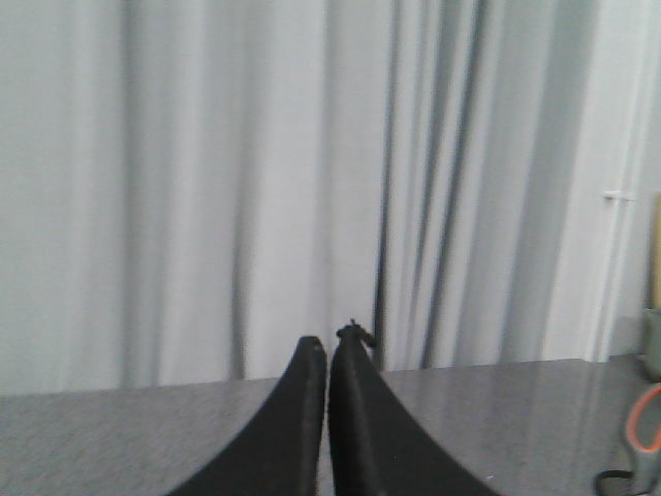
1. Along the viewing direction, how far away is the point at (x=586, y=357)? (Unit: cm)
~106.7 centimeters
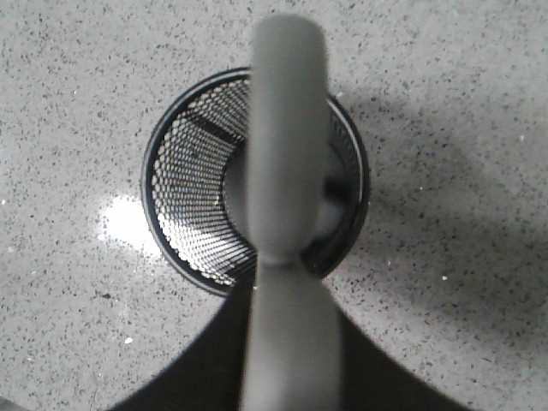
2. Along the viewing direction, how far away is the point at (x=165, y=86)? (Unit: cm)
~27.2 centimeters
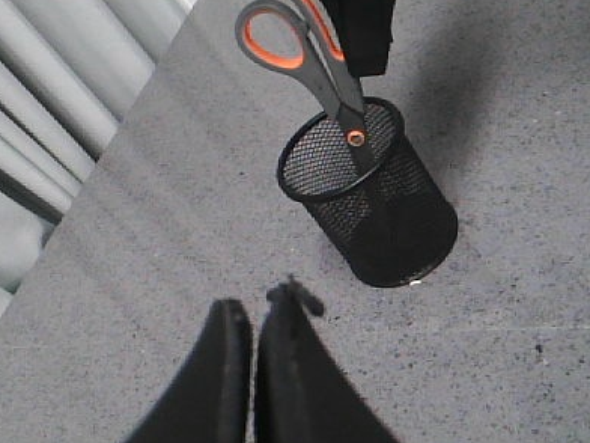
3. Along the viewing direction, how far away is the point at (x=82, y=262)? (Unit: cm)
~73.0 centimeters
